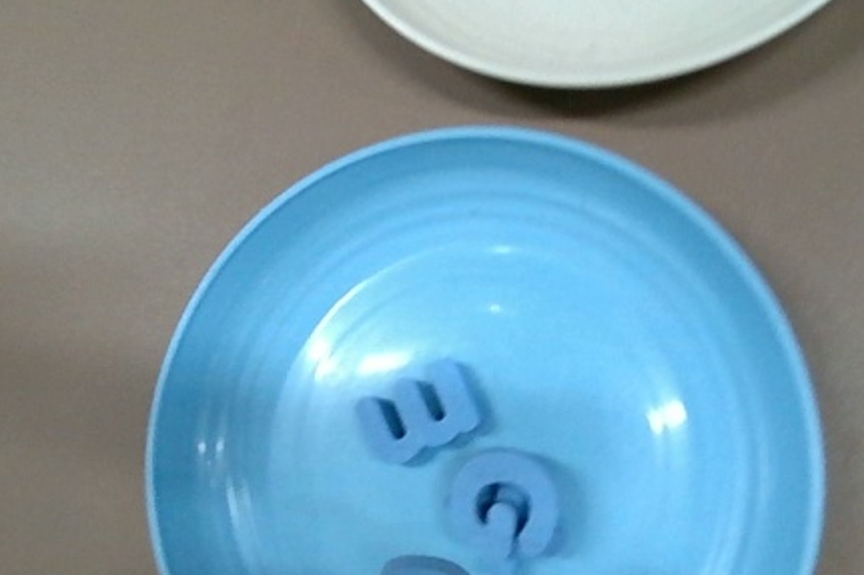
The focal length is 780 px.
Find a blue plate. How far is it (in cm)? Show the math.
Position in the image: (624, 349)
Opposite edges: (156, 391), (820, 440)
Size in pixels = √((820 − 156)² + (440 − 391)²) = 666 px
Actual size ≈ 19.5 cm
Depth = focal length × actual size ÷ size in pixels = 780 × 19.5 ÷ 666 = 22.8 cm
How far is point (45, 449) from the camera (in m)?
0.289
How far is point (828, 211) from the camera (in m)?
0.233
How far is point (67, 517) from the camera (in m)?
0.284
